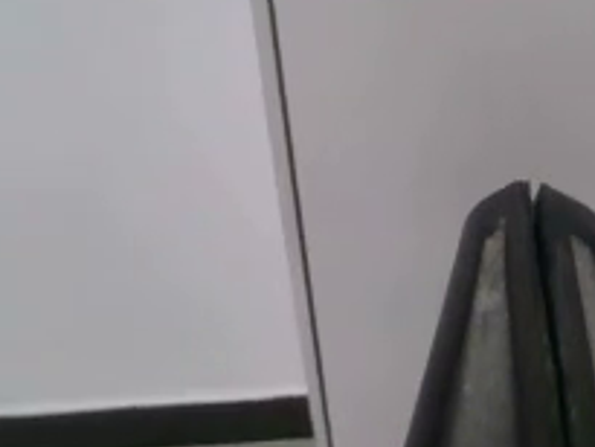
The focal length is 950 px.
Estimate how far from the lens the spot at [428, 56] is. Give it in cm.
Answer: 50 centimeters
Could you check if the spot at [76, 433] is closer to the camera than 60 centimeters? (yes/no)
Answer: no
is the spot at [593, 178] nearer to camera compared to the spot at [230, 105]
(yes/no)
Answer: yes
The spot at [44, 396] is how far from the camera? Give it in cm.
Answer: 106 centimeters
Distance of the spot at [132, 271] from camera < 40 centimeters? (yes/no)
Answer: no
What depth does the camera see the spot at [341, 88] at? Give it in cm.
Answer: 51 centimeters
